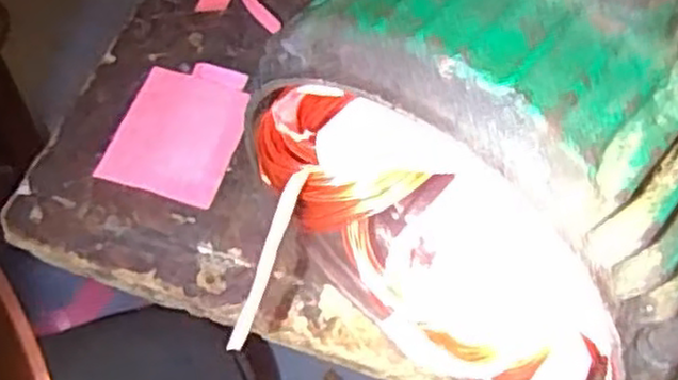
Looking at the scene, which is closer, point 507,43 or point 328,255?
point 507,43

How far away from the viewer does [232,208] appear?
0.413 metres

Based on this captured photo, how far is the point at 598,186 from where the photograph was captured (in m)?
0.219

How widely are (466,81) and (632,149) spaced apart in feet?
0.166

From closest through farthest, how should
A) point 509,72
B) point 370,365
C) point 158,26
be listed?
point 509,72 → point 370,365 → point 158,26

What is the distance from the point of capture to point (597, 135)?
0.220m

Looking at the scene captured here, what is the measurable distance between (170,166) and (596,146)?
25.4 centimetres

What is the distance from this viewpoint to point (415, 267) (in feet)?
1.186

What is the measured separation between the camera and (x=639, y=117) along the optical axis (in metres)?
0.228

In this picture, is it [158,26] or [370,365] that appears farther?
[158,26]

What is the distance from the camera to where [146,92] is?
444mm

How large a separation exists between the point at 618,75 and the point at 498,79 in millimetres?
37

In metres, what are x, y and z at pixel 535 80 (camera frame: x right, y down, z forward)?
(0.054, -0.030, 0.222)

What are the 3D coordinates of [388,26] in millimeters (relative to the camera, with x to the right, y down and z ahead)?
(15, -49, 240)

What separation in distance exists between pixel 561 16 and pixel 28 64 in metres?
1.322

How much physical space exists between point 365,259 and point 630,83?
15.4 cm

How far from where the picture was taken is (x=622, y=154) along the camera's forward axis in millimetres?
223

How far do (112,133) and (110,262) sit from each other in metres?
0.075

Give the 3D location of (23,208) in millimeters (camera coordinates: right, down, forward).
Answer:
(-157, 9, 410)

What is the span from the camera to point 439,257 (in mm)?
361

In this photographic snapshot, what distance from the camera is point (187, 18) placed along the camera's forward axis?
46.7 cm

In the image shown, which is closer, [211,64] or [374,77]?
[374,77]

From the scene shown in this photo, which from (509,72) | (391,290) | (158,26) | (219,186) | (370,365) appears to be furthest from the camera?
(158,26)
